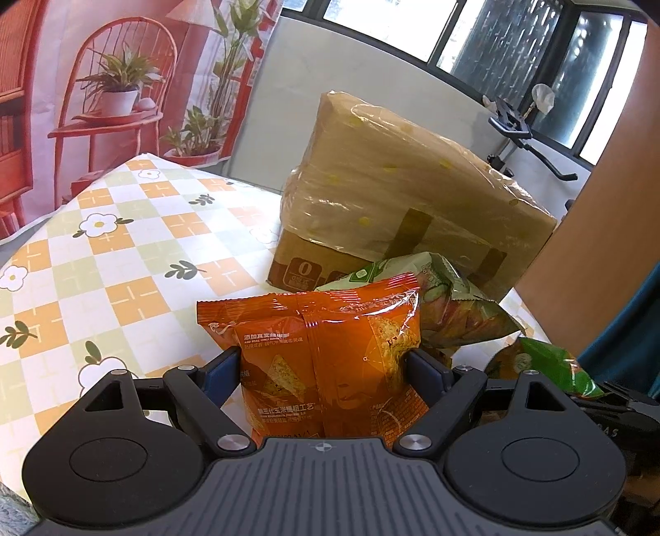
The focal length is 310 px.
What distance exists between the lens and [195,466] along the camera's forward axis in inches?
1.94

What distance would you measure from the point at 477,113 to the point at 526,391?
192.9cm

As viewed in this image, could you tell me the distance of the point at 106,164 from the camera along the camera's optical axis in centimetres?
78.3

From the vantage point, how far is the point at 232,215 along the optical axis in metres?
0.445

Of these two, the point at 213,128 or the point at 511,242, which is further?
the point at 213,128

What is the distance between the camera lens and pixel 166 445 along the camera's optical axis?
2.13 inches

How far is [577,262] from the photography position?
535 mm

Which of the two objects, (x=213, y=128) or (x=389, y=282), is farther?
(x=213, y=128)

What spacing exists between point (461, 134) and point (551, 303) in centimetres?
136.3

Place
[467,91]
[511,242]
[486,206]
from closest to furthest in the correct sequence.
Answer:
[486,206] → [511,242] → [467,91]

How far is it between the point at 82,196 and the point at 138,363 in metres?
0.304

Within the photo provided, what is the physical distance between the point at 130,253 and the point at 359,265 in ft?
0.857

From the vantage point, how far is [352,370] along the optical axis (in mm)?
126

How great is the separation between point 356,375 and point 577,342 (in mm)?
647

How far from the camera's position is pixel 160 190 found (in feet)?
1.397

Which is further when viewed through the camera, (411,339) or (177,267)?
(177,267)

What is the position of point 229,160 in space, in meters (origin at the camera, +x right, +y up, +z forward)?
(-0.488, 0.600, 1.447)

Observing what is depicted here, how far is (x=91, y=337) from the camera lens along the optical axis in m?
0.212

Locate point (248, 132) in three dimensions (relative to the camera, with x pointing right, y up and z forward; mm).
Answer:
(-418, 801, 1537)

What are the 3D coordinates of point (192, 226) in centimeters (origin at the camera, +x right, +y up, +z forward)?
(-17.8, 6.8, 38.7)

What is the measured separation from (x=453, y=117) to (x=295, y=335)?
72.57 inches

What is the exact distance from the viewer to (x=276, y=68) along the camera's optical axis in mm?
1331

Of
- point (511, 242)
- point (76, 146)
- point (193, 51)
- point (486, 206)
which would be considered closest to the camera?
point (486, 206)
